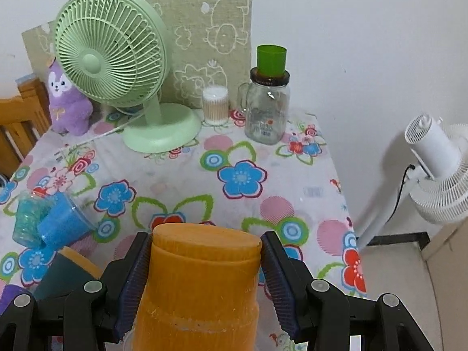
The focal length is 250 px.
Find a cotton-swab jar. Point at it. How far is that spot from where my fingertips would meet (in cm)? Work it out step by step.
Where the fingertips would meet: at (207, 243), depth ≈ 12.9 cm
Cotton-swab jar: at (215, 96), depth ≈ 49.9 cm
Ahead = object depth - fingertip depth = 49.9 - 12.9 = 37.0 cm
Right of the fingertips ≈ 1.9 cm
Down from the fingertips ≈ -20.0 cm
Distance = √(ahead² + right² + down²) = √(37.0² + 1.9² + (-20.0)²) = 42.1 cm
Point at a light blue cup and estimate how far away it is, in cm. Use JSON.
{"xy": [65, 223], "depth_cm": 31.4}
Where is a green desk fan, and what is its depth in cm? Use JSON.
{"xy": [112, 41], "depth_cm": 28.9}
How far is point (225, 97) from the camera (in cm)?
50.2
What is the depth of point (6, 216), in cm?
38.8
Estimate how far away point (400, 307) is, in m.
0.053
